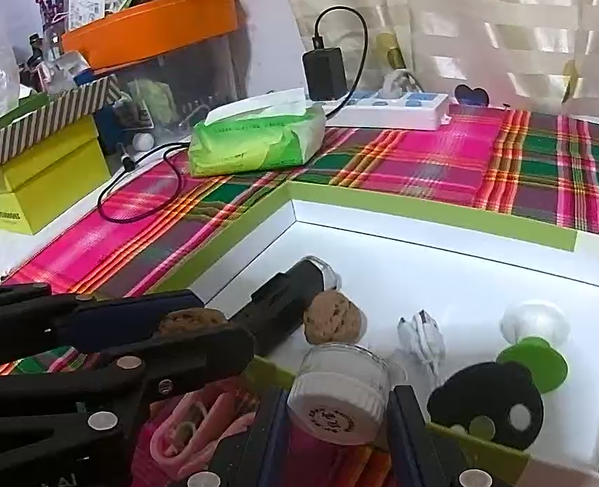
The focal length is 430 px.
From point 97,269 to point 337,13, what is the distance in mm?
442

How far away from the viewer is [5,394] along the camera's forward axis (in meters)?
0.083

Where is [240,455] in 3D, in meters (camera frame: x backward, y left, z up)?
(-0.085, 0.013, -0.045)

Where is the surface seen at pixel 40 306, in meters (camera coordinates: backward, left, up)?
(-0.137, 0.095, -0.020)

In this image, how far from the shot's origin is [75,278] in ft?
1.120

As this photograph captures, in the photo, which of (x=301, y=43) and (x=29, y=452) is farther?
(x=301, y=43)

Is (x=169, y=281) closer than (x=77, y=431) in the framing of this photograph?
No

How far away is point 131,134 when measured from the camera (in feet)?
2.077

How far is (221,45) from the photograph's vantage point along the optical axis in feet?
2.068

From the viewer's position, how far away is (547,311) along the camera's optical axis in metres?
0.170

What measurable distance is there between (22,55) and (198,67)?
66.7cm

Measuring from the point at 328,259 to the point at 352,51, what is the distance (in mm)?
396

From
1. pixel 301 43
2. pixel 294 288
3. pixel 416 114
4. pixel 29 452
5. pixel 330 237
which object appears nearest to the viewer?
pixel 29 452

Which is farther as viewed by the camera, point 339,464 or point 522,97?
point 522,97

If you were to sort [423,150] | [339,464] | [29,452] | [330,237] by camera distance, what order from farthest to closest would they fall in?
[423,150], [330,237], [339,464], [29,452]

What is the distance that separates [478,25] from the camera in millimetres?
447

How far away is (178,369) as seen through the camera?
0.395 ft

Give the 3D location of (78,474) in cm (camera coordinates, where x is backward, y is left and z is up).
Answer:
(-7.4, 4.9, -4.7)

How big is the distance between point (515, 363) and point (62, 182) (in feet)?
1.710

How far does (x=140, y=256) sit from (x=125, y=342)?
0.679 ft

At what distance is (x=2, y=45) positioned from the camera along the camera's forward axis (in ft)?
1.343

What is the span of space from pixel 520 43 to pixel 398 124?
190 millimetres

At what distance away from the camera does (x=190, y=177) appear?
0.463m
